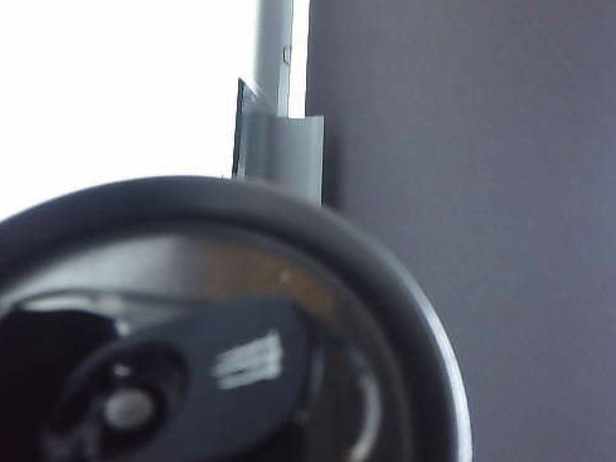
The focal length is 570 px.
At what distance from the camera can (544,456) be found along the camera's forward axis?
464 millimetres

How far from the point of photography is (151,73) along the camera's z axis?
13.98 inches

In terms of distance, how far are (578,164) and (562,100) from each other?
0.199 ft

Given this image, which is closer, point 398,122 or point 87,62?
point 87,62

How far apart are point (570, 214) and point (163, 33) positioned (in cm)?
35.9

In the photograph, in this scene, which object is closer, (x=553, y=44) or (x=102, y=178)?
(x=102, y=178)

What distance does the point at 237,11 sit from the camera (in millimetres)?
495

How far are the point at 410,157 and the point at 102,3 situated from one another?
0.32 m

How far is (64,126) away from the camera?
27.4 cm

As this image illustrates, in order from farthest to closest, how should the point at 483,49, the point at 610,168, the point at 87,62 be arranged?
1. the point at 483,49
2. the point at 610,168
3. the point at 87,62

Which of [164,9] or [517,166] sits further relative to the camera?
[517,166]

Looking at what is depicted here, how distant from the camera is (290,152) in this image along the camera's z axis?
54.7 cm

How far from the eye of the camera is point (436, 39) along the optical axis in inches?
22.09

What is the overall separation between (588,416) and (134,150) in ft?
1.30

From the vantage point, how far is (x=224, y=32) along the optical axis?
469 mm

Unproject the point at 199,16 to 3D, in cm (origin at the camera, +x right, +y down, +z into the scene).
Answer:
(-8.1, -15.9, 42.2)

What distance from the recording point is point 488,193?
0.52 meters

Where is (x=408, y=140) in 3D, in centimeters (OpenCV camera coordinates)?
(9.6, -8.6, 54.9)

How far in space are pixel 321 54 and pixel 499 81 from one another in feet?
0.59

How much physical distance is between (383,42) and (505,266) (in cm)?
25.1

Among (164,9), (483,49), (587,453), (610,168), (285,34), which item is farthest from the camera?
(285,34)

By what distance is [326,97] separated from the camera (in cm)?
58.6

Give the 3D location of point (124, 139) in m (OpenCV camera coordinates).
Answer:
(-0.105, -0.053, 0.323)
